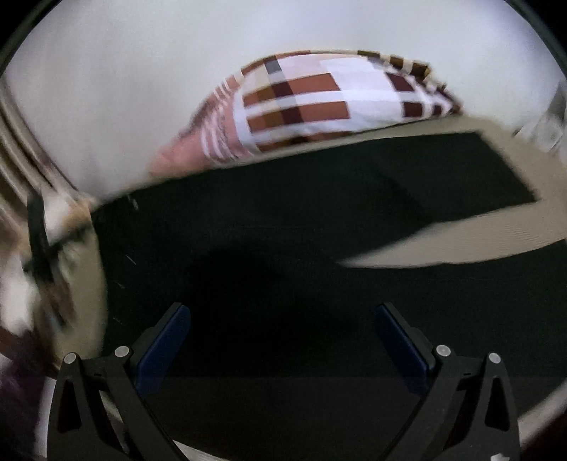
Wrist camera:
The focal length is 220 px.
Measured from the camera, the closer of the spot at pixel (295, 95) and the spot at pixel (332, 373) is the spot at pixel (332, 373).
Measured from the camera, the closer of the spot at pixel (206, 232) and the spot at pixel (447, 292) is the spot at pixel (447, 292).
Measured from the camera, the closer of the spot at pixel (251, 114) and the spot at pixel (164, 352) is the spot at pixel (164, 352).
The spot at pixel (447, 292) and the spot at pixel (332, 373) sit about 13 centimetres from each other.
